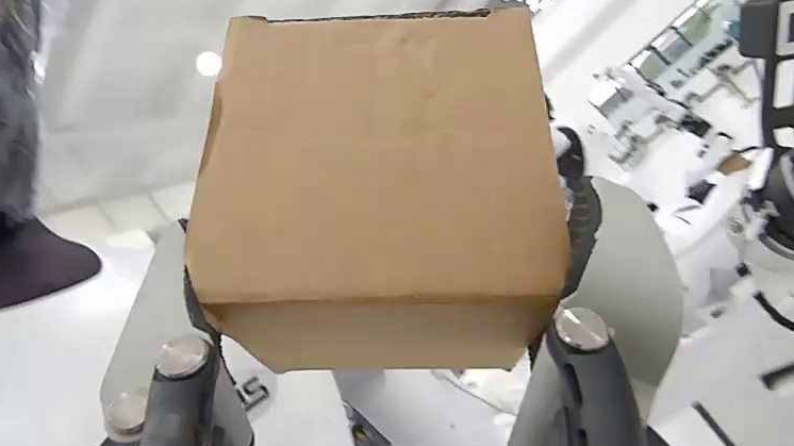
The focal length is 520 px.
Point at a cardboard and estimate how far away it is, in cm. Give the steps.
Position in the image: (378, 208)
Edge pixels: (194, 198), (560, 186)
Apparent size = sqrt((560 - 194)^2 + (198 - 186)^2) = 366 px
Physical size: about 7.7 cm
Depth = focal length * physical size / apparent size = 520 * 7.7 / 366 = 10.9 cm
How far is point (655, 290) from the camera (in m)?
0.091
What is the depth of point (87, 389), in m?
0.206
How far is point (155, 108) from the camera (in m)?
4.767
